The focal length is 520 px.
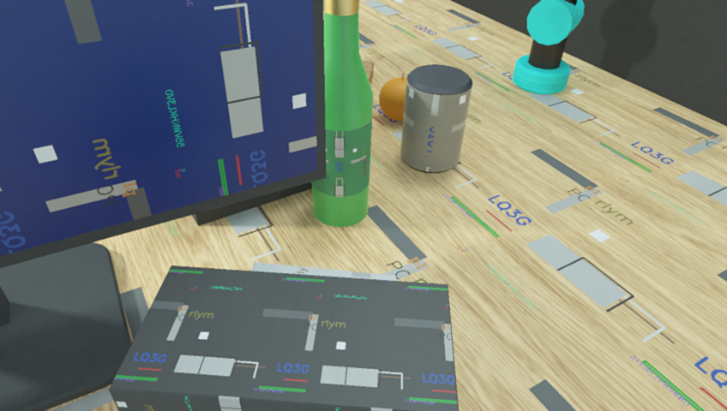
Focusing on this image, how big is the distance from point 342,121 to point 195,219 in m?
0.192

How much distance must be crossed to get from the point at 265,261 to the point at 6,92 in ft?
0.829

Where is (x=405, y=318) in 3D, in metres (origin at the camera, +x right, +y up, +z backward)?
(0.024, -0.065, -0.300)

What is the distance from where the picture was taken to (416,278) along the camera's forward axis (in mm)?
490

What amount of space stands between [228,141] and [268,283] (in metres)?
0.147

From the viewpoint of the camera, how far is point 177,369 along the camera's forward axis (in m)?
0.269

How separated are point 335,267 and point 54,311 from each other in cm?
24.1

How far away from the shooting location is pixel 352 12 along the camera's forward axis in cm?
42.7

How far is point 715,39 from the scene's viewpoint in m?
0.724

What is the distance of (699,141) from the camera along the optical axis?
2.324 feet

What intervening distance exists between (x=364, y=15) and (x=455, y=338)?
2.656ft

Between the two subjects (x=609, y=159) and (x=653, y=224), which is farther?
(x=609, y=159)

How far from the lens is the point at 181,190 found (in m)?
0.419

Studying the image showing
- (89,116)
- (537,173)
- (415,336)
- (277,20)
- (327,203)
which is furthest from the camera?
(537,173)

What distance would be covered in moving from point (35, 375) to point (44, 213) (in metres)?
0.122

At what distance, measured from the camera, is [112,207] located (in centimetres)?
39.9

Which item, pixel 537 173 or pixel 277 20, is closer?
pixel 277 20

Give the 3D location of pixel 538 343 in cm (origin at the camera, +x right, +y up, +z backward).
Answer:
(14.6, -11.6, -43.6)

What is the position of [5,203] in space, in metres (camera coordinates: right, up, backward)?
(-0.246, 0.001, -0.358)

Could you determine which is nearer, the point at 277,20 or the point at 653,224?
the point at 277,20

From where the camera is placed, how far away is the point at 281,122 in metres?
0.429

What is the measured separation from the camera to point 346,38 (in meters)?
0.437

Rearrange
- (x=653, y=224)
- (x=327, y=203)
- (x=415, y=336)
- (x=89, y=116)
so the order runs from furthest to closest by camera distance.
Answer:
(x=653, y=224) > (x=327, y=203) > (x=89, y=116) > (x=415, y=336)
